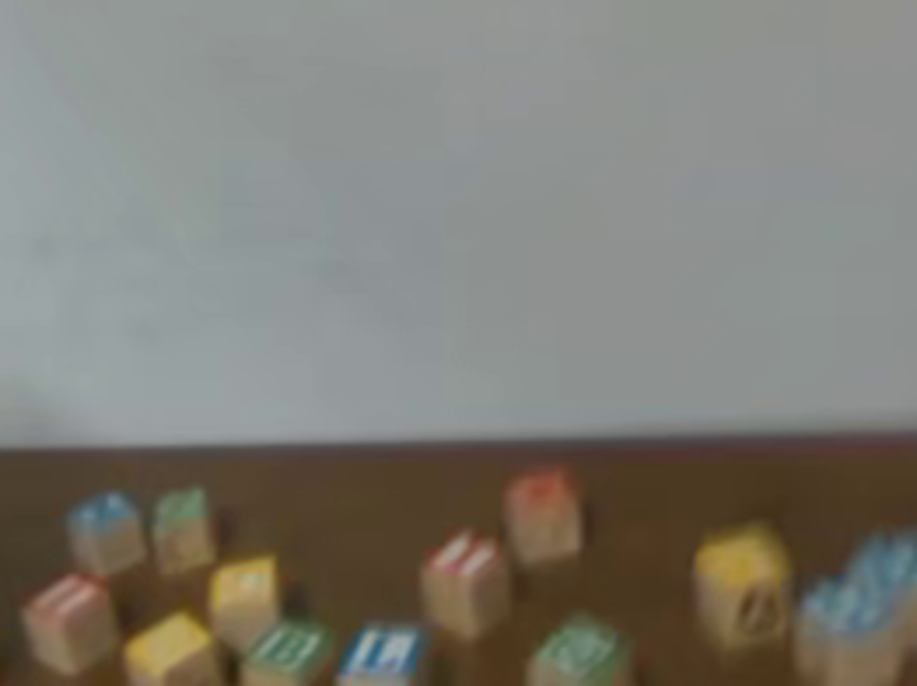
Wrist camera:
Q1. If the image were mirrored left-to-right, which side would the green block at (292, 649) be on relative to the yellow cube at (743, 575), left or right? Return JSON.
A1. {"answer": "right"}

Q2. Reading the image from its right edge, does the yellow cube at (743, 575) come later than the green block at (292, 649)? Return JSON.
A2. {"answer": "no"}

